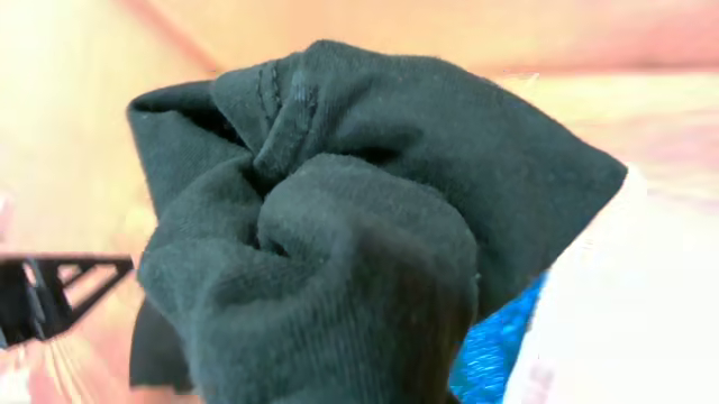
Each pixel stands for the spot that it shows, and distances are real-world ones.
The Euclidean distance from the point at (627, 141) to the point at (52, 306) measures fifty-eight centimetres.
The camera sees the point at (599, 139) at a depth of forty-two centimetres.
The point at (33, 145) is at a depth of seventy-three centimetres.
